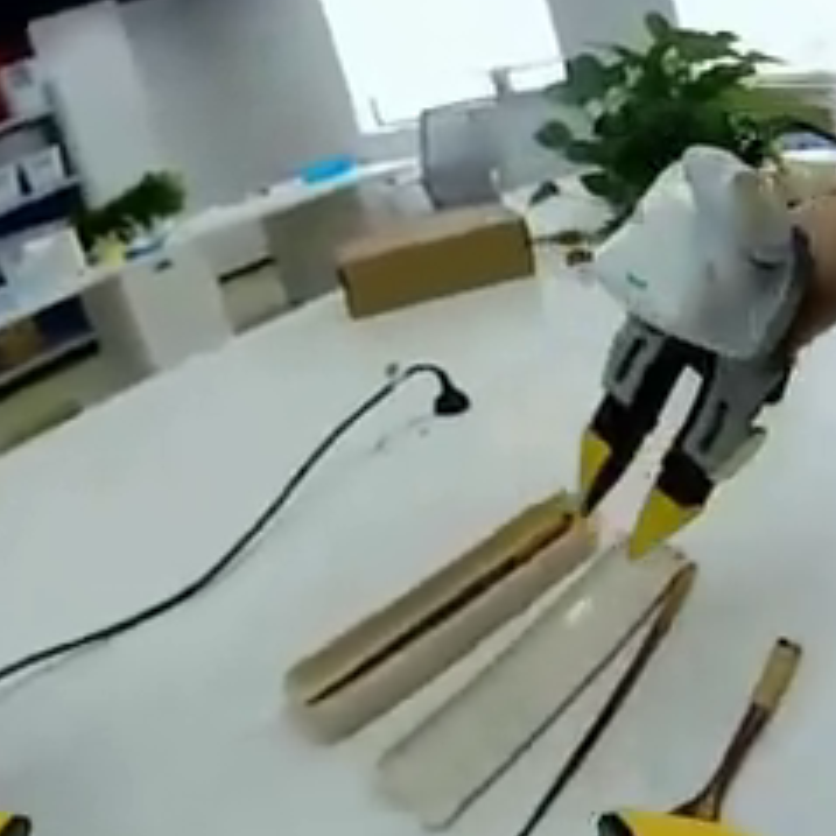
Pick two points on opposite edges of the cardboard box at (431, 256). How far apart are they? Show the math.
Actual size ≈ 29.4 cm
Edges: (340, 280), (527, 233)
Apparent size = √((527 − 340)² + (280 − 233)²) = 193 px
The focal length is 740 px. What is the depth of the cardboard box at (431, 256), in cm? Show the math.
Distance from the camera = focal length × actual size ÷ apparent size = 740 × 29.4 ÷ 193 = 112.7 cm
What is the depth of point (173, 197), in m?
3.305
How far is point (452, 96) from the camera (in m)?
3.573
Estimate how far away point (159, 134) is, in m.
5.310
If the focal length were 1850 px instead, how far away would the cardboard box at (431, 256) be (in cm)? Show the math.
Distance from the camera = focal length × actual size ÷ apparent size = 1850 × 29.4 ÷ 193 = 281.8 cm
